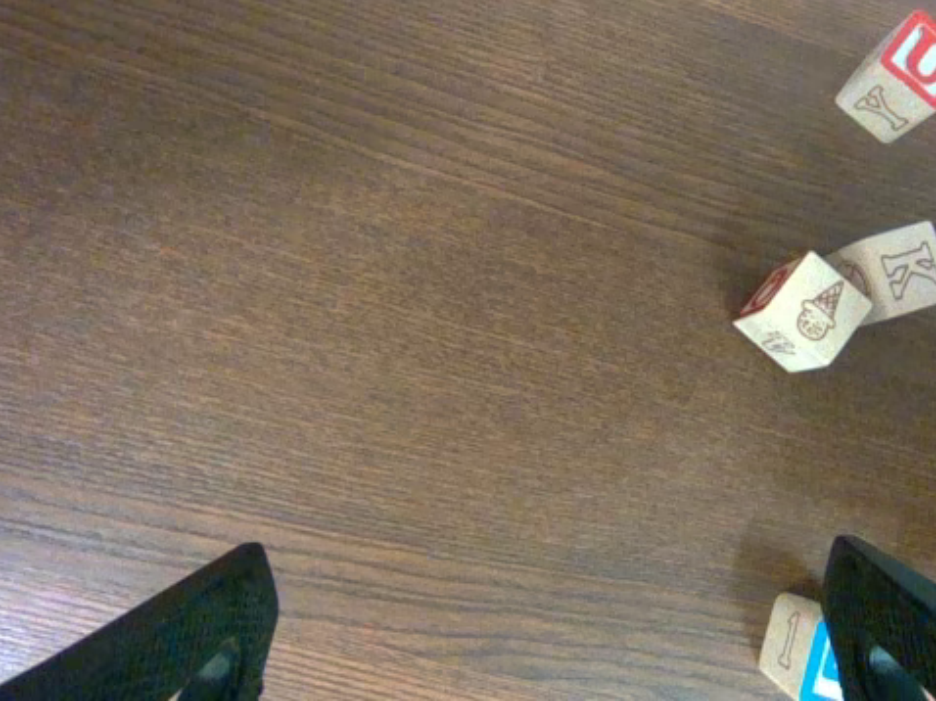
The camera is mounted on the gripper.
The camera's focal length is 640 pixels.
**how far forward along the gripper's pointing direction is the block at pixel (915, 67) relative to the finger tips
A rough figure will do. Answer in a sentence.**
Counting only the direction the gripper points, the block at pixel (915, 67) is ahead of the jaw tips by 19 cm.

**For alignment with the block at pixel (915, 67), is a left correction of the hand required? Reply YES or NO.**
NO

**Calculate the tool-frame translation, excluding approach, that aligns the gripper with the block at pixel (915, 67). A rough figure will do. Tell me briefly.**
Go 14 cm right and 6 cm up.

